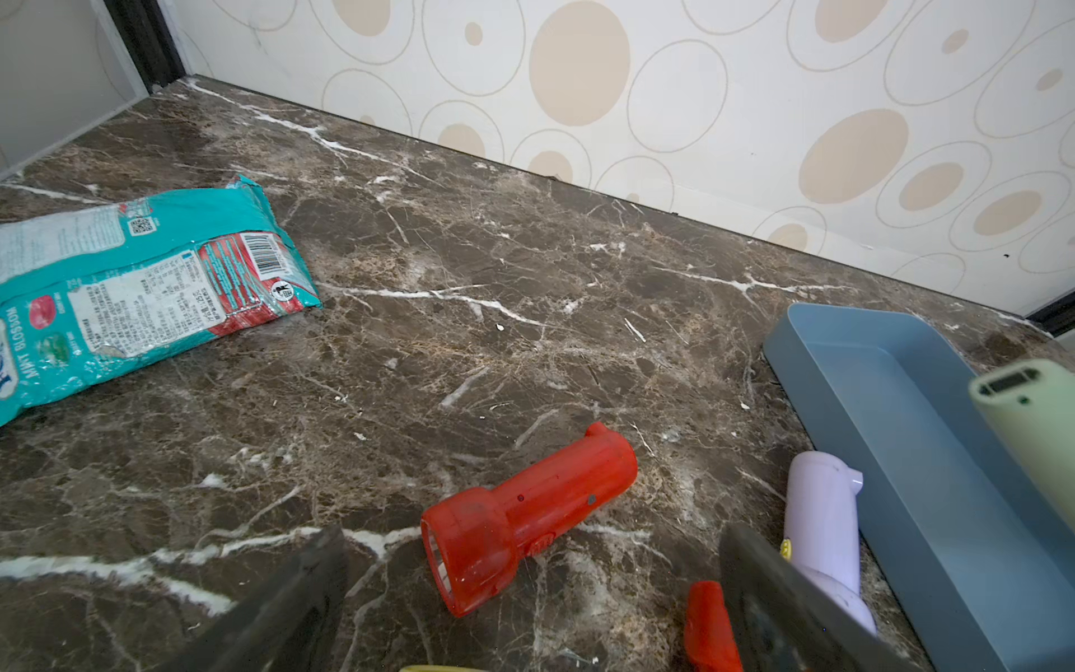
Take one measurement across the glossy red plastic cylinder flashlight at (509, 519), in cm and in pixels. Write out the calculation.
True span ≈ 12.0 cm
Opposite edges: (432, 571), (627, 441)
Span in pixels = √((627 - 432)² + (571 - 441)²) = 234 px
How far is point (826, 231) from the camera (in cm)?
50.7
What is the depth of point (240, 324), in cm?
22.9
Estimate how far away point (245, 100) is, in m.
0.38
